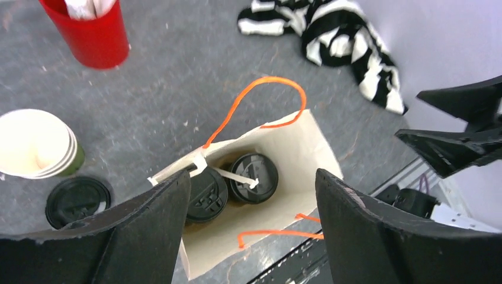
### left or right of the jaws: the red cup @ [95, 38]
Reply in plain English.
The red cup @ [95, 38] lies to the gripper's left.

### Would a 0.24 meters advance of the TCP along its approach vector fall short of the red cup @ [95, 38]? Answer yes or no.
yes

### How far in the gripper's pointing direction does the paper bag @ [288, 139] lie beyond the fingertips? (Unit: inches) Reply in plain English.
The gripper's remaining advance to be level with the paper bag @ [288, 139] is 6.7 inches.

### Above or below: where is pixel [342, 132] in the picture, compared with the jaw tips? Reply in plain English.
Pixel [342, 132] appears above the jaw tips in the picture.

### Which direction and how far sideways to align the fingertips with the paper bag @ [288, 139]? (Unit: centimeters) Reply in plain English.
The lateral offset of the paper bag @ [288, 139] from the gripper fingertips is 5.4 centimeters to the right.

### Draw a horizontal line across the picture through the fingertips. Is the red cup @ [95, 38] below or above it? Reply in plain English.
The red cup @ [95, 38] appears above the fingertips in the picture.

